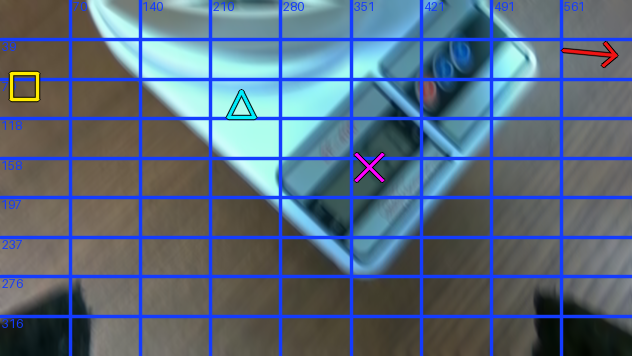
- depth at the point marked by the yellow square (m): 0.230
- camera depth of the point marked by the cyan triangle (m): 0.215
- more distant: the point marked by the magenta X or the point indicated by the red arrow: point indicated by the red arrow
